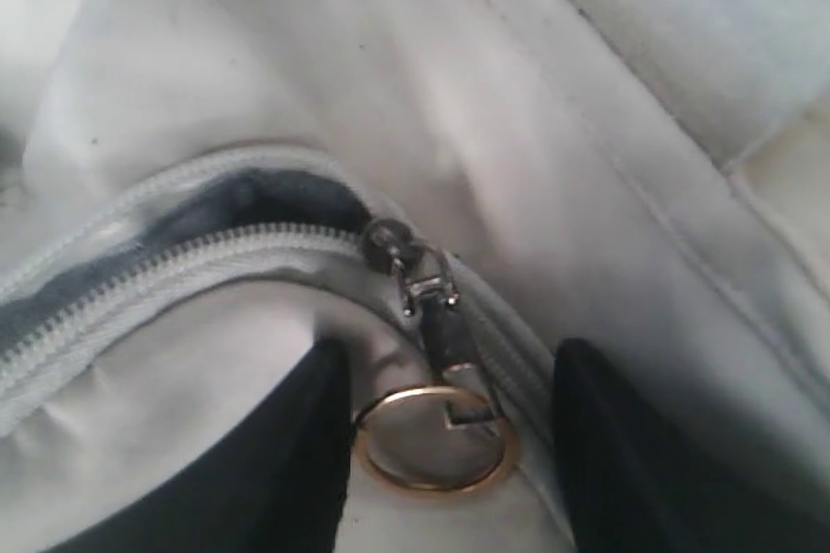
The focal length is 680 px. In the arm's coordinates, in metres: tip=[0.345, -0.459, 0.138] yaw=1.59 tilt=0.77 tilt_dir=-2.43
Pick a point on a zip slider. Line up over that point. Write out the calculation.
Zip slider: at (395, 252)
Spot straight below the gripper: (451, 388)
Error right in the picture ≈ -0.002 m
Error up in the picture ≈ 0.022 m
Picture right, in the arm's axes = (cos(yaw), sin(yaw)) = (cos(1.59), sin(1.59)) = (-0.019, 1.000)
Picture up, in the arm's axes = (-sin(yaw), cos(yaw)) = (-1.000, -0.019)
Move = error right × picture right + error up × picture up = -0.002 × (-0.019, 1.000) + 0.022 × (-1.000, -0.019) = (-0.022, -0.002) m
Target = tip + move = (0.345, -0.459) + (-0.022, -0.002) = (0.323, -0.461) m
Length of the move = √((-0.022)² + (-0.002)²) = 0.022 m
Already lined up (within 0.02 m)? 0.022 ≥ 0.02, so no
